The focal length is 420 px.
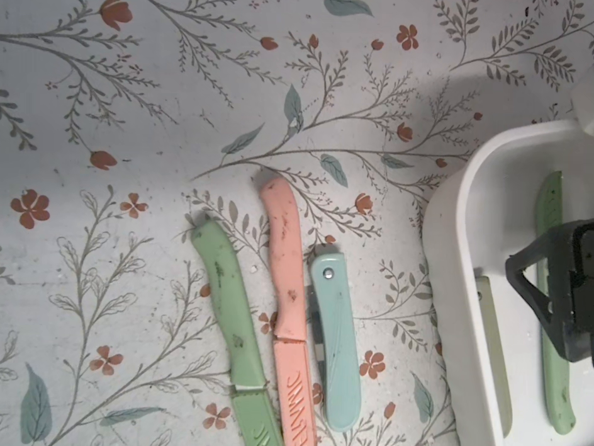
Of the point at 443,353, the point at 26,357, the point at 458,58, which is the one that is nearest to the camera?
the point at 26,357

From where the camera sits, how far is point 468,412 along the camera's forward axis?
0.734 ft

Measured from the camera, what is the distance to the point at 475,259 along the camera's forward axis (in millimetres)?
267

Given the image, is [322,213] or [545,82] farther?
[545,82]

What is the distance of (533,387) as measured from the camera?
0.870 feet

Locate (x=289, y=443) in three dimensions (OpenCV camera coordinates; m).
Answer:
(-0.002, 0.117, 0.235)

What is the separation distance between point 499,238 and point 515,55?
0.127 metres

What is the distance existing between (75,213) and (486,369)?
0.220 m

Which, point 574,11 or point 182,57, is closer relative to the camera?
point 182,57

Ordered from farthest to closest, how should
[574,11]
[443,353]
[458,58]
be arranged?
[574,11] > [458,58] > [443,353]

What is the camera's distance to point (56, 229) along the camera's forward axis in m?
0.233

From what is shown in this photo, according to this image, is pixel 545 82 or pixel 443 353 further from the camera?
pixel 545 82

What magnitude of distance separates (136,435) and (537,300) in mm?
229

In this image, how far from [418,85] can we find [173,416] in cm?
23.7

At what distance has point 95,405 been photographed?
227mm

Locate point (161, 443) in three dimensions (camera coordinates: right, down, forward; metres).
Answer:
(-0.069, 0.109, 0.230)

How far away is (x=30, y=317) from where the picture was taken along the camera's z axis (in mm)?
227

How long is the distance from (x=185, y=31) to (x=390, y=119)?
5.03 inches

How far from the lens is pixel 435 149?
27.3 centimetres

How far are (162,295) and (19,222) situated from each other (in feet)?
0.241

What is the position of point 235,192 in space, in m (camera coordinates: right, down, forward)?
(-0.032, -0.015, 0.250)

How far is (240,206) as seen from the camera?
249 millimetres

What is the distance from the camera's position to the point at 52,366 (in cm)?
22.6
